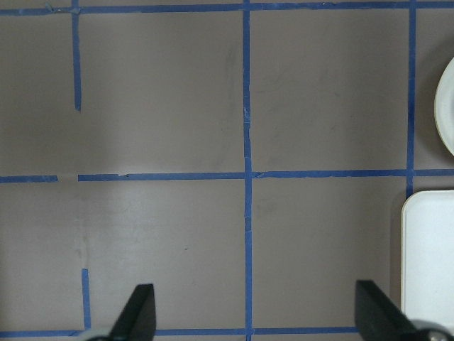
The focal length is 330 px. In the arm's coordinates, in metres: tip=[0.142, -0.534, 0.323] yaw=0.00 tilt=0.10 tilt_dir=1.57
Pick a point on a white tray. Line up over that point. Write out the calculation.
White tray: at (428, 262)
Spot straight below the gripper: (237, 206)
Offset right in the image ≈ 0.282 m
Offset up in the image ≈ -0.091 m
Image right, in the arm's axes = (cos(yaw), sin(yaw)) = (cos(0.00), sin(0.00)) = (1.000, 0.000)
Image up, in the arm's axes = (-sin(yaw), cos(yaw)) = (0.000, 1.000)
Move = offset right · image right + offset up · image up = 0.282 · (1.000, 0.000) + (-0.091) · (0.000, 1.000) = (0.282, -0.091) m
Target = tip + move = (0.142, -0.534) + (0.282, -0.091) = (0.424, -0.625) m
Distance to move = √(0.282² + (-0.091)²) = 0.296 m
Lined up before the move (within 0.02 m)? 0.296 ≥ 0.02, so no
